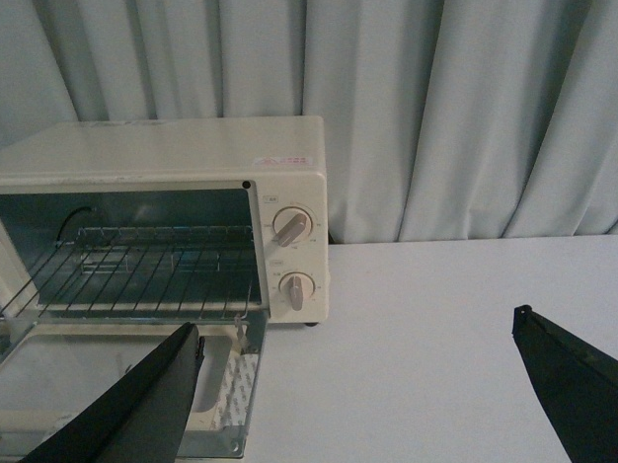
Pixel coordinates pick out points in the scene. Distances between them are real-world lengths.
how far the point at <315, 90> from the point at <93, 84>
28.7 centimetres
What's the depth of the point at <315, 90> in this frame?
49.2 centimetres
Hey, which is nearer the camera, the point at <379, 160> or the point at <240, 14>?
The point at <240, 14>
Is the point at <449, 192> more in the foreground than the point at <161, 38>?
No
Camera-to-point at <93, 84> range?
50.5 centimetres
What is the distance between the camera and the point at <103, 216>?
51.8 centimetres
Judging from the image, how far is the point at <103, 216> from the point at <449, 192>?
47.8 centimetres
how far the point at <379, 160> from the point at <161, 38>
31.2 centimetres
